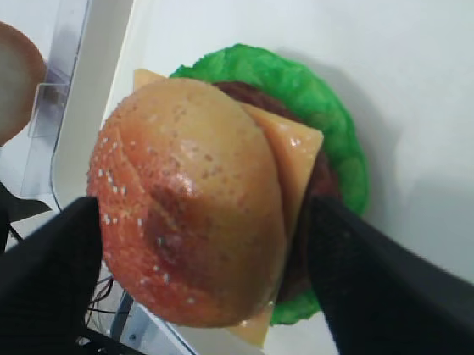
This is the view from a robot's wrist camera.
Prompt: Could you tell me the side and height adjustment to line the gripper up with the lettuce leaf at pixel x=284, y=79?
a) left: 3.4 centimeters and down: 2.8 centimeters
b) right: 3.4 centimeters and up: 2.8 centimeters
c) right: 3.4 centimeters and down: 2.8 centimeters
d) left: 3.4 centimeters and up: 2.8 centimeters
Response: b)

Prompt: How much more must the gripper move forward for its fingers to be level with the patty at pixel x=324, y=180?
a) 4.7 centimeters
b) 3.1 centimeters
Response: b)

Prompt: Sideways, where's the patty at pixel x=324, y=180 compared to the fingertips?
a) right: 4.4 centimeters
b) left: 4.4 centimeters
Response: a)

